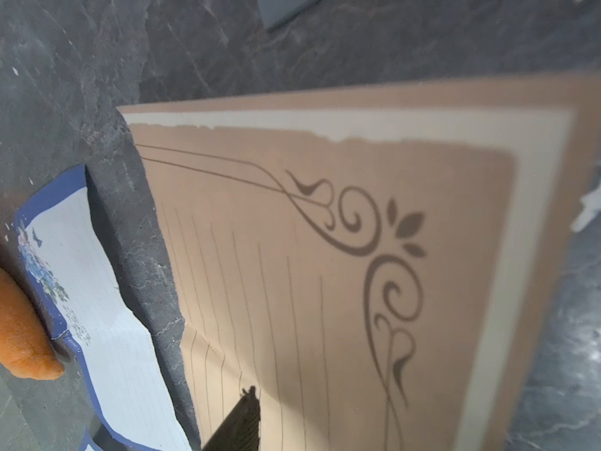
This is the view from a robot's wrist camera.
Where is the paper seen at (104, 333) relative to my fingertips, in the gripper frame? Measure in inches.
5.6 in to the left, 1.5 in down and 3.0 in forward
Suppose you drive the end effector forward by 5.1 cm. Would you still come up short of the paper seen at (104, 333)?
yes
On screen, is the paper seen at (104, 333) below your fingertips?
no
